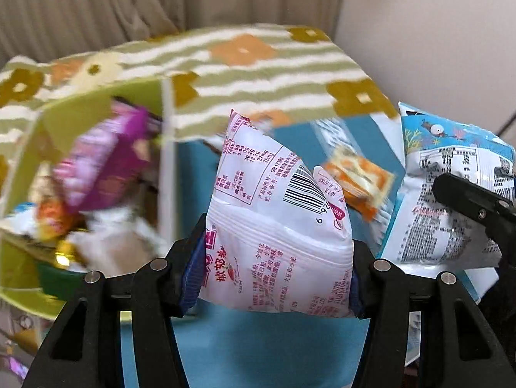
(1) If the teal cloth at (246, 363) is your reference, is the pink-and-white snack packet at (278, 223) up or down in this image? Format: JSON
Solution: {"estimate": "up"}
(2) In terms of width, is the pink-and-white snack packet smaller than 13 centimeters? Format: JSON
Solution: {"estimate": true}
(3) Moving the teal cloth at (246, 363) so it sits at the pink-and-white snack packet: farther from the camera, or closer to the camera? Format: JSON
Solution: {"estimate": "closer"}
